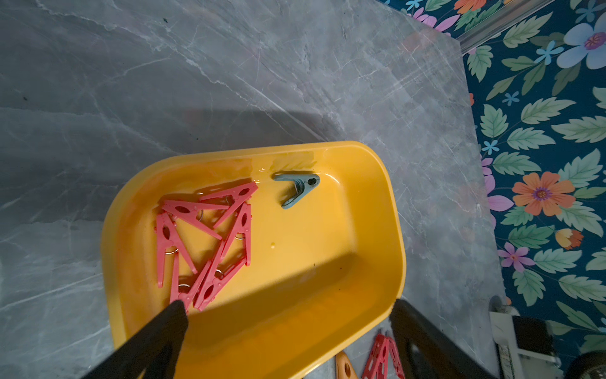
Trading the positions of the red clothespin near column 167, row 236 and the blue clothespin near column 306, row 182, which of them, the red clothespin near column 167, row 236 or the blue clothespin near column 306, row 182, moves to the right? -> The red clothespin.
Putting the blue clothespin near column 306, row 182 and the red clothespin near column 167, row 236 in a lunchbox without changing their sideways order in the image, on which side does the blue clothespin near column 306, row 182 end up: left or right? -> Right.
